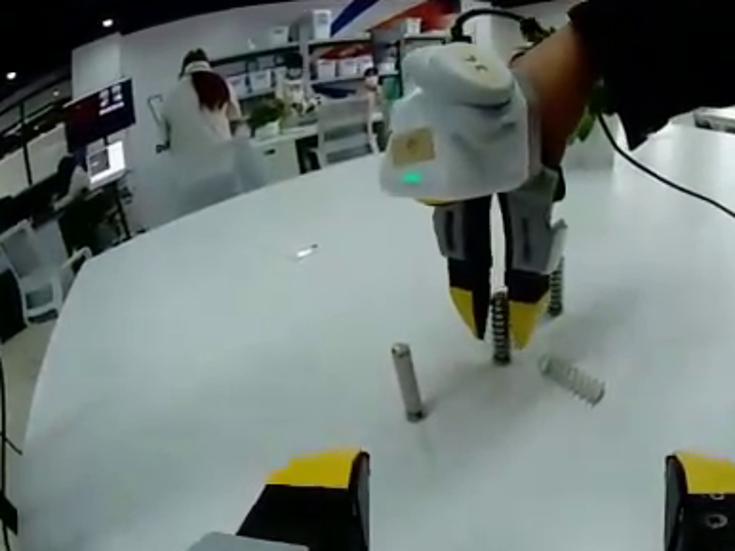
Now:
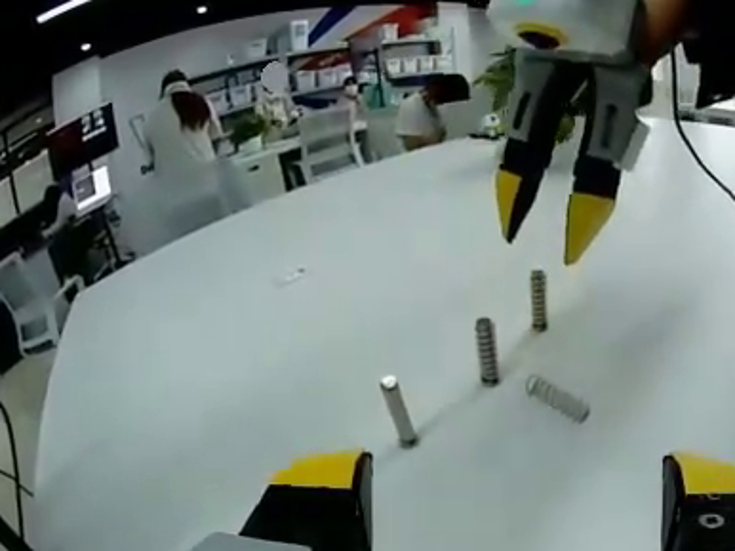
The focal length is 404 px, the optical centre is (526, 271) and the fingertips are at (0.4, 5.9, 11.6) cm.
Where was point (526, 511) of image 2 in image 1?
[534, 491]
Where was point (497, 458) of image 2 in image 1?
[508, 436]
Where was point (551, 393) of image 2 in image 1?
[564, 374]
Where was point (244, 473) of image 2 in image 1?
[243, 445]
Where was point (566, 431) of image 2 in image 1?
[579, 412]
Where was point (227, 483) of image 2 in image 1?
[224, 451]
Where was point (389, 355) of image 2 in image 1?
[398, 330]
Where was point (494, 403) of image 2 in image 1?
[505, 380]
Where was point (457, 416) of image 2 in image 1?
[468, 392]
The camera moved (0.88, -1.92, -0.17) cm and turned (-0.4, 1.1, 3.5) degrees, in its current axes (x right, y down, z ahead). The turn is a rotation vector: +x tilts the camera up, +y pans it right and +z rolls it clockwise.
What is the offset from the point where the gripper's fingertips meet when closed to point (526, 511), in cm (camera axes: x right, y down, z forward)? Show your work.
Match in image 1: (534, 491)
Lens distortion: too large to triangulate
Depth ≈ 21.0 cm
Right of the camera ≈ 0.0 cm
Down from the camera ≈ 14.3 cm
From the fingertips = (right, down, depth) - fingertips = (0.0, 14.3, 21.0) - (0.4, 5.9, 11.6) = (-0.4, 8.4, 9.4) cm
Would closing now pinch that exact spot? no
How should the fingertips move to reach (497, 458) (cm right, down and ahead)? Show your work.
Match in image 1: (508, 436)
Lens distortion: too large to triangulate
Depth ≈ 24.8 cm
Right of the camera ≈ -1.9 cm
Down from the camera ≈ 12.4 cm
From the fingertips = (right, down, depth) - fingertips = (-1.9, 12.4, 24.8) - (0.4, 5.9, 11.6) = (-2.3, 6.5, 13.2) cm
Would closing now pinch that exact spot? no
